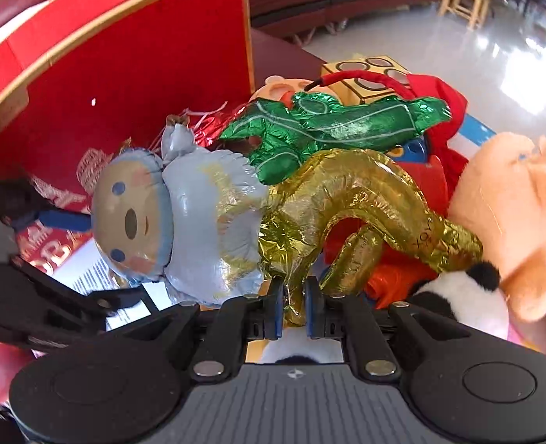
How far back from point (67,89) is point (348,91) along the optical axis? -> roughly 12.3 centimeters
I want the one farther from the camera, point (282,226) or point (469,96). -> point (469,96)
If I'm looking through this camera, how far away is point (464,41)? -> roughly 137.1 centimeters
